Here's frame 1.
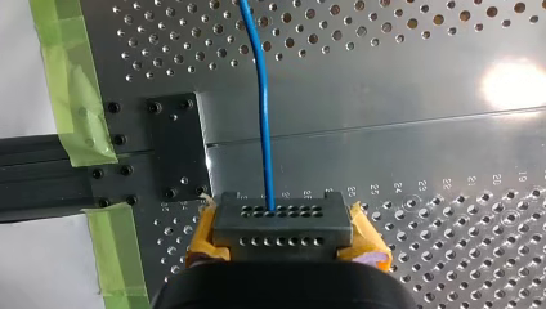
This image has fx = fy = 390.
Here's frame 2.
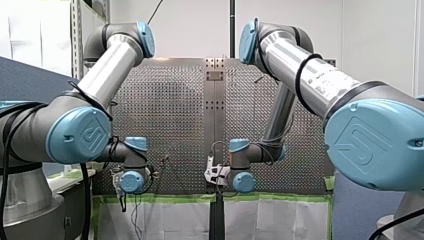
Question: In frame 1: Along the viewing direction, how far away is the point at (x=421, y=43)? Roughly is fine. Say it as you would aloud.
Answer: thirty-two centimetres

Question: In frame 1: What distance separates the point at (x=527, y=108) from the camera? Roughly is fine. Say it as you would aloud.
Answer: thirty-one centimetres

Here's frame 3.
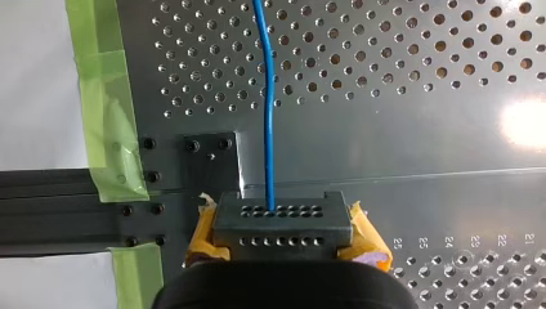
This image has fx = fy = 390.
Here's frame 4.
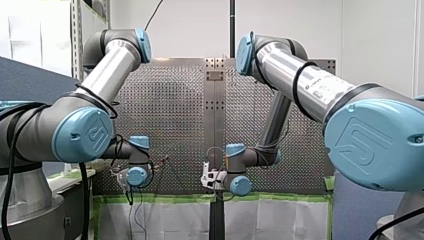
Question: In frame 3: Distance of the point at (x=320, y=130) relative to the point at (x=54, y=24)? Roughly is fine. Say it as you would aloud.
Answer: twenty-six centimetres

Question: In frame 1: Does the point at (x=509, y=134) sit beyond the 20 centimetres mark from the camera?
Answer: yes

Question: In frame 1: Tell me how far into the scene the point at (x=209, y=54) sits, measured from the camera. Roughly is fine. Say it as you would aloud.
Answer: thirty-four centimetres

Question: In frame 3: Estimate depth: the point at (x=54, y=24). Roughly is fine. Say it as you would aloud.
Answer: thirty-five centimetres

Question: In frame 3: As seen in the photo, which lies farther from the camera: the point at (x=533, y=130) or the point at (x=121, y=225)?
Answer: the point at (x=121, y=225)

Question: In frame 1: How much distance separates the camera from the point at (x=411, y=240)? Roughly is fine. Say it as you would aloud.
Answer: thirty-five centimetres

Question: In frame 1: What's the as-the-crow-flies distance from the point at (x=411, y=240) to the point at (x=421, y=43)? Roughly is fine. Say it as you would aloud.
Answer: seventeen centimetres

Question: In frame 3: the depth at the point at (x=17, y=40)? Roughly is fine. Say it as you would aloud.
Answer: thirty-six centimetres

